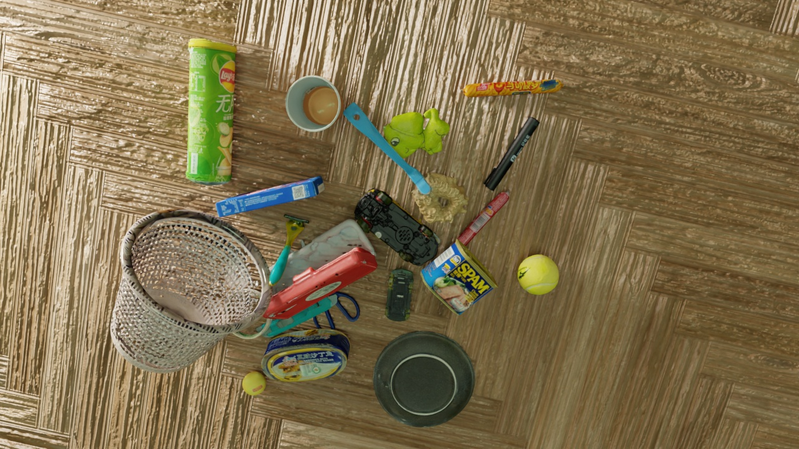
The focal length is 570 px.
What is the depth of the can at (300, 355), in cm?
97.2
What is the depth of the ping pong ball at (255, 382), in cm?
99.6
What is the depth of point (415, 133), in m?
0.90
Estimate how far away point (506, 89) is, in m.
0.89
